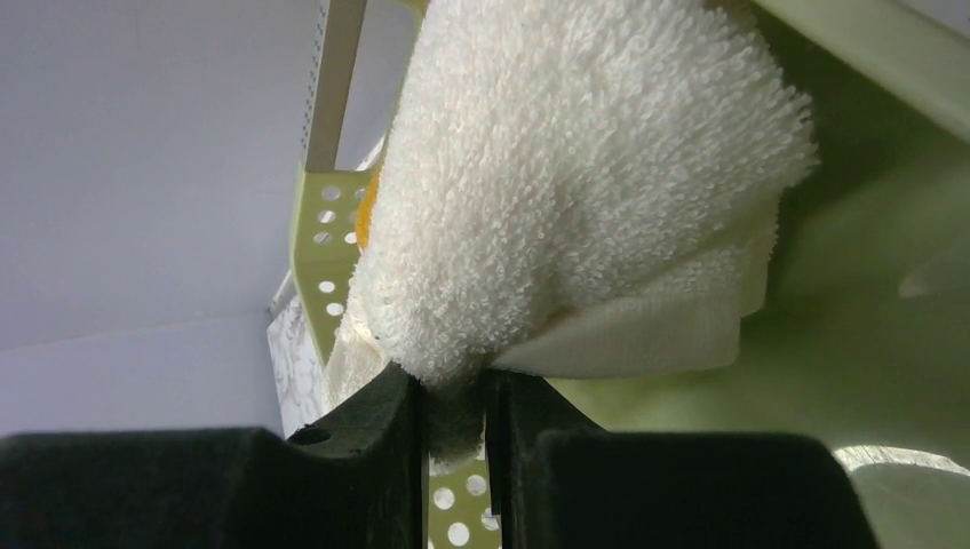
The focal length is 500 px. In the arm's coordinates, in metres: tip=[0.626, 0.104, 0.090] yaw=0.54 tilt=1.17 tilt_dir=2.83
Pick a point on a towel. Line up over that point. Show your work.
Towel: pixel (601, 148)
Where the gripper would land: (613, 316)
Error right in the picture: about 0.065 m, after correcting for the viewing angle (in raw pixels, the point is left of the landing spot)
Error up in the picture: about 0.047 m
Picture right, in the arm's axes = (cos(yaw), sin(yaw)) = (cos(0.54), sin(0.54)) = (0.858, 0.514)
Picture up, in the arm's axes = (-sin(yaw), cos(yaw)) = (-0.514, 0.858)
Move = error right * picture right + error up * picture up = 0.065 * (0.858, 0.514) + 0.047 * (-0.514, 0.858) = (0.032, 0.074) m
Target = tip + move = (0.626, 0.104) + (0.032, 0.074) = (0.658, 0.178) m
Distance to move = sqrt(0.032^2 + 0.074^2) = 0.081 m
Lined up before the move (within 0.02 m)? 0.081 >= 0.02, so no
